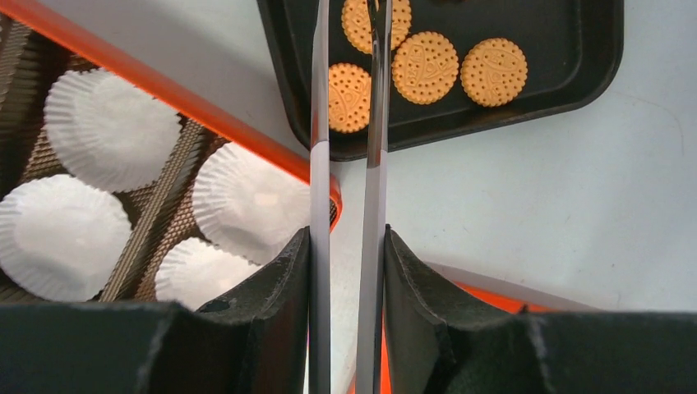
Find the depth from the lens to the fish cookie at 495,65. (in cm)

Approximately 25.5 centimetres.

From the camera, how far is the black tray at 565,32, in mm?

Approximately 263 millimetres.

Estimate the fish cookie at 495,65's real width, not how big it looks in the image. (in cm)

Approximately 4.9 centimetres.

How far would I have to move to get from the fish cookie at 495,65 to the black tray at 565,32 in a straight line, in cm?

Approximately 6.4 centimetres.

